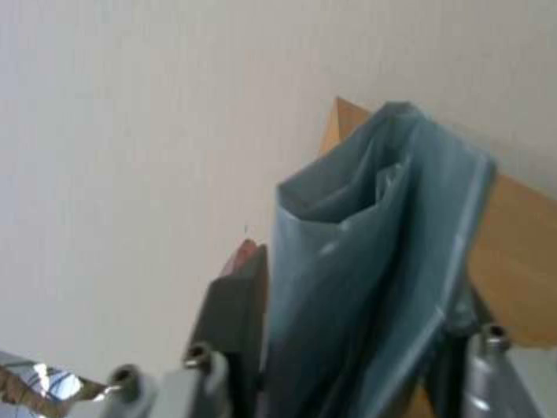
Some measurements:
Input: Range to point (15,8)?
Output: ~36.5 centimetres
Input: Range to point (9,229)?
Output: ~46.0 centimetres
Input: Range to point (479,131)?
Output: ~37.7 centimetres
Input: Range to point (528,33)?
Output: ~34.2 centimetres
Input: Range to point (150,184)?
Output: ~42.3 centimetres
Input: Range to point (422,89)?
Output: ~36.6 centimetres
Input: Point (74,263) is how far from the camera?
Output: ~47.1 centimetres
